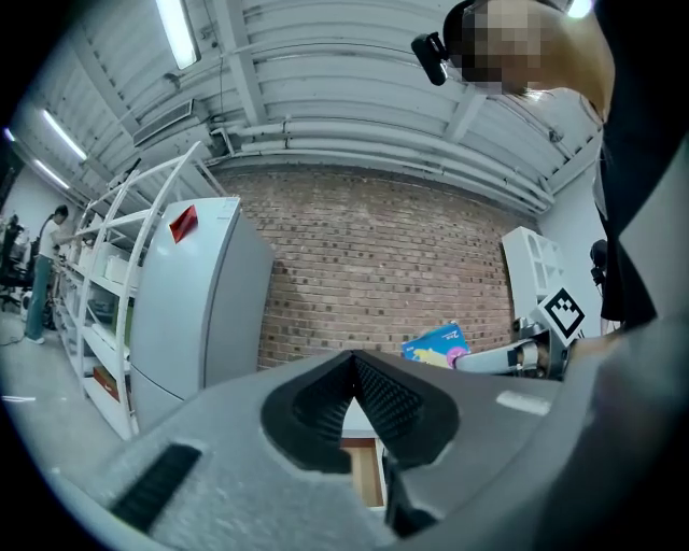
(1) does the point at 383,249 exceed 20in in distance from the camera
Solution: yes
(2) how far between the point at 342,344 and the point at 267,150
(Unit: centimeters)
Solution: About 178.8cm apart.
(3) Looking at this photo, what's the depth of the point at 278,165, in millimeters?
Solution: The depth is 1420mm.
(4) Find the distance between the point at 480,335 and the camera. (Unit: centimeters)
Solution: 106.3cm.
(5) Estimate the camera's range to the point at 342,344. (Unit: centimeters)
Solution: The depth is 100.8cm.
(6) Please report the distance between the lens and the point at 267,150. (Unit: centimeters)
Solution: I'd say 120.3cm.
